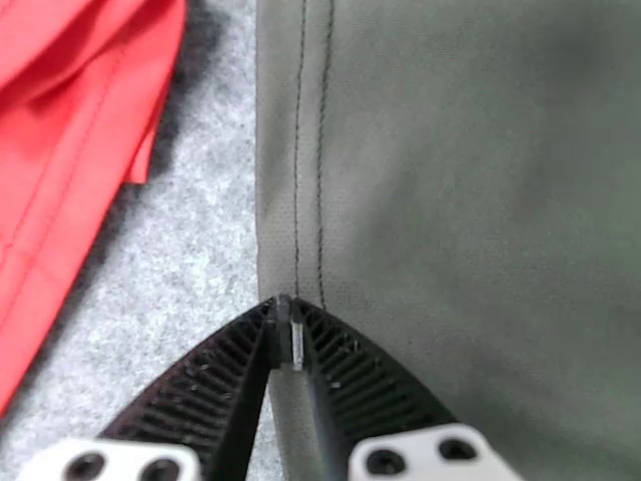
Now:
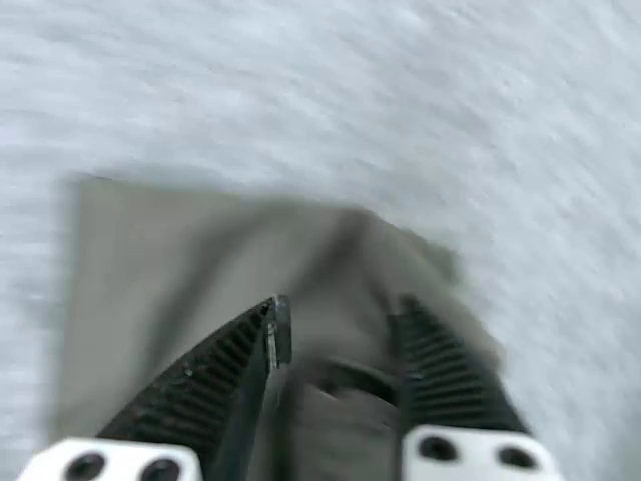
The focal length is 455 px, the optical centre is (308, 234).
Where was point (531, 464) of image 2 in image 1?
on the gripper
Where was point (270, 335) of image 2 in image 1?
on the gripper
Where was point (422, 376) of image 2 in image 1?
on the gripper
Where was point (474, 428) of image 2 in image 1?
on the gripper
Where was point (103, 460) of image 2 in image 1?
on the gripper
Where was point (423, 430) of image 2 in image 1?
on the gripper
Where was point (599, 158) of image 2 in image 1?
out of view
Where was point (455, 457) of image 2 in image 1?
on the gripper
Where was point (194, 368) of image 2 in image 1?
on the gripper
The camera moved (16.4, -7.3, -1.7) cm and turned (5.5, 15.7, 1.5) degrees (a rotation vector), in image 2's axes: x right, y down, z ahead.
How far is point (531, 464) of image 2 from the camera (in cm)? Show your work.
Match in image 1: it moves with the camera, so can't triangulate
Depth ≈ 7.3 cm
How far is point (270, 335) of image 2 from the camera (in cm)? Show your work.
Match in image 1: it moves with the camera, so can't triangulate
Depth ≈ 11.8 cm
